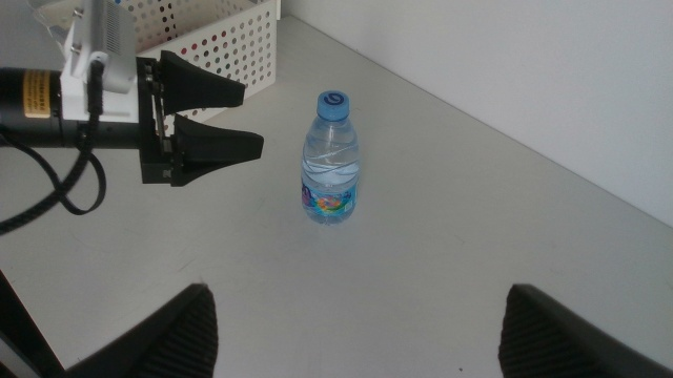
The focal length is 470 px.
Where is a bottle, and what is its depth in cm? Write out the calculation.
Position in the image: (331, 159)
Edges: (302, 156), (360, 156)
Span in pixels = 360 − 302 = 58 px
Actual span ≈ 6.0 cm
Distance = focal length × actual span ÷ span in pixels = 470 × 6.0 ÷ 58 = 48.6 cm
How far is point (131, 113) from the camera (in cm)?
32.3
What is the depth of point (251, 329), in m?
0.46
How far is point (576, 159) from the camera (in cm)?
62.7
